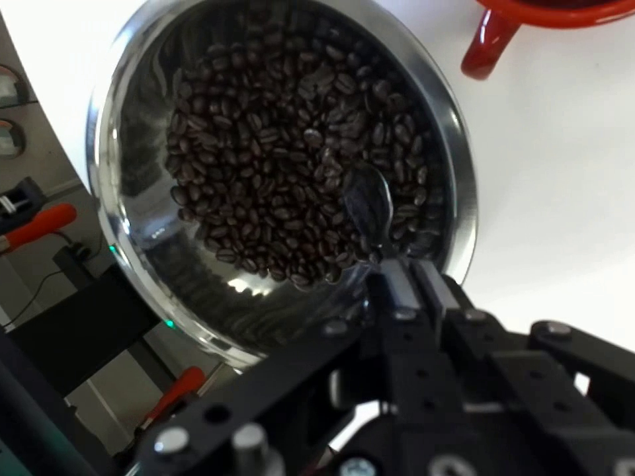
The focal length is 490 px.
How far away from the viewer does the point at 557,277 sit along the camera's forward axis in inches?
10.74

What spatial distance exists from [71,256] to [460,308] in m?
1.47

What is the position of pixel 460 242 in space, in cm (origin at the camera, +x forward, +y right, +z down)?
(19.9, 5.9, 0.2)

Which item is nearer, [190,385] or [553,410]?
[553,410]

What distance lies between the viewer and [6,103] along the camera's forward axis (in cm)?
137.0

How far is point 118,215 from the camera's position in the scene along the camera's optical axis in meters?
0.25

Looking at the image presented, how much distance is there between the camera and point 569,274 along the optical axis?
0.887 ft

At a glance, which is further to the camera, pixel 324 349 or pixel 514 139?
pixel 514 139

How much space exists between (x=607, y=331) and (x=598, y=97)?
131mm

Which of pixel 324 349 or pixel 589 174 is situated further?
pixel 589 174

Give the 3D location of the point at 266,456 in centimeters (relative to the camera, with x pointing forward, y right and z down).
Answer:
(8.5, -0.9, 3.8)

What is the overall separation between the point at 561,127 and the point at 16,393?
370mm

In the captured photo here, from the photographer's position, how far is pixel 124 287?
521mm

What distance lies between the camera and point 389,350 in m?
0.11

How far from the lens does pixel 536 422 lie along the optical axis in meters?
0.09

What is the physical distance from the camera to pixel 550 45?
0.765 feet

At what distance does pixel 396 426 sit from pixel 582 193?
215 mm
